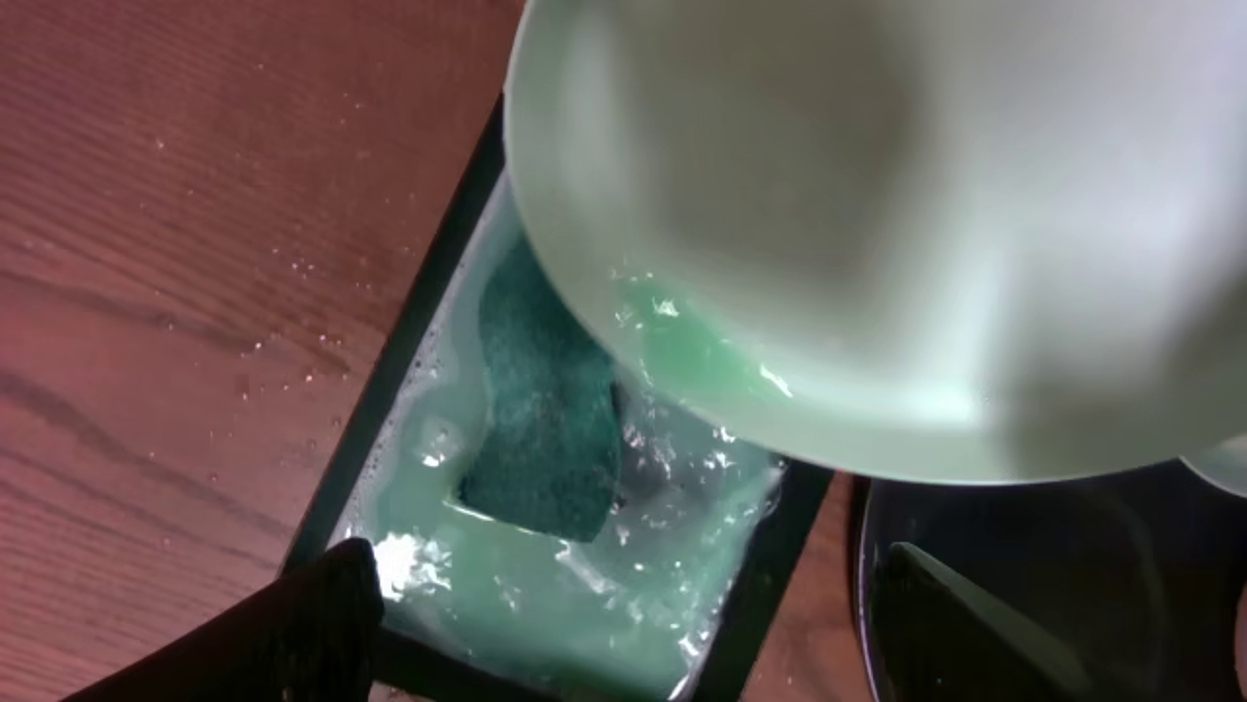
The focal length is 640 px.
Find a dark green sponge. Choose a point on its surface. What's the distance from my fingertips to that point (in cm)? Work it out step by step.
Where the fingertips would meet: at (619, 576), depth ~ 9.5 cm
Dark green sponge: at (550, 422), depth ~ 27.9 cm
Forward = object depth - fingertip depth = 27.9 - 9.5 = 18.4 cm
Right of the fingertips ~ -3.2 cm
Down from the fingertips ~ -0.3 cm
Distance = sqrt(forward**2 + right**2 + down**2) = sqrt(18.4**2 + (-3.2)**2 + (-0.3)**2) = 18.7 cm
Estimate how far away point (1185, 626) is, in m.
0.32
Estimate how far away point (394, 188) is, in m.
0.28
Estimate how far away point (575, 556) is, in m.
0.28
